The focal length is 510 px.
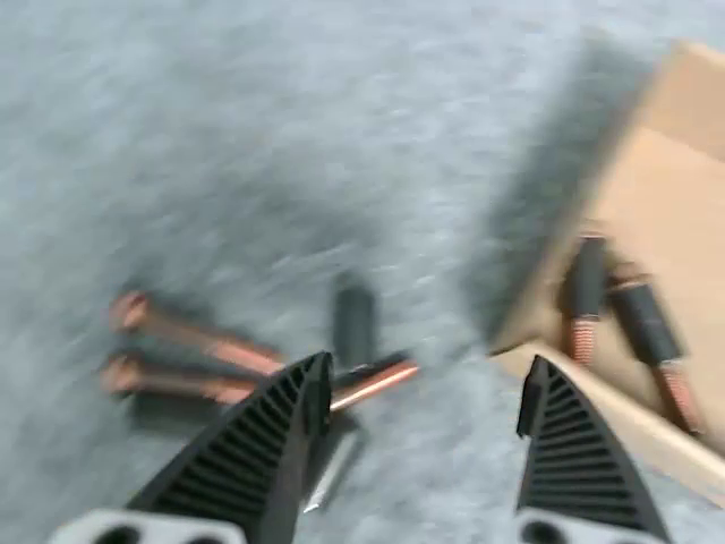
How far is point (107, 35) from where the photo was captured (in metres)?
0.244

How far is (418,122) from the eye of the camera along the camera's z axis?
0.242 meters

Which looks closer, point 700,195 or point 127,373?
point 127,373

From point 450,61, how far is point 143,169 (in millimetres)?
153

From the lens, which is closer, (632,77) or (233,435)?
(233,435)

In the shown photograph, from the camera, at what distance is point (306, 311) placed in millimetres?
220

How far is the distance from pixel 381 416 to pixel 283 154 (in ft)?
0.409

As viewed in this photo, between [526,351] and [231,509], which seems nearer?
[231,509]

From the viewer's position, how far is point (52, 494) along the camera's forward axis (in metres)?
0.201

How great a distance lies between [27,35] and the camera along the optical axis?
0.795 ft

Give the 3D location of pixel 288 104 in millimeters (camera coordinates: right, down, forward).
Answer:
(-42, -79, 241)

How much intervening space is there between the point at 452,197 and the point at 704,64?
0.362 feet

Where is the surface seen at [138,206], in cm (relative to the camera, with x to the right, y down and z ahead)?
(-10.6, -2.9, 22.8)

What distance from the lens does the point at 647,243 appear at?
0.230m

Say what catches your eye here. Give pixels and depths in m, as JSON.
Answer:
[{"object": "cardboard box", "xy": [681, 146], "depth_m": 0.242}, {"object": "loose black sleeve", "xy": [354, 321], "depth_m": 0.207}]

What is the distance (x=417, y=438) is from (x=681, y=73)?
18.4 centimetres

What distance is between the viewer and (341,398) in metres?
0.205

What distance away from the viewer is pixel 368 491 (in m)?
0.204
